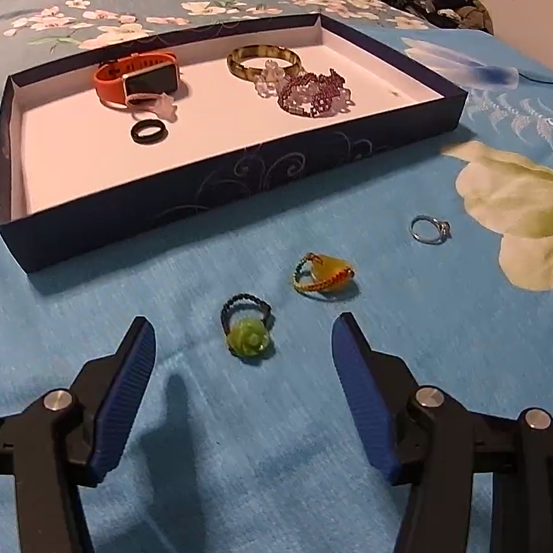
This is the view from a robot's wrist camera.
If you convert top-origin pixel y to y-up coordinates using y' = height - y, which has the smaller y', the orange smartwatch near (141,77) or the green gem near (250,336)?
Answer: the green gem
Which way would a fan aimed from the green gem near (250,336) at the orange smartwatch near (141,77) push the air, left or right as seen by the camera?
Answer: left
If the image were flipped vertically, which would be further left, the green gem near (250,336) or the orange smartwatch near (141,77)?
Answer: the orange smartwatch
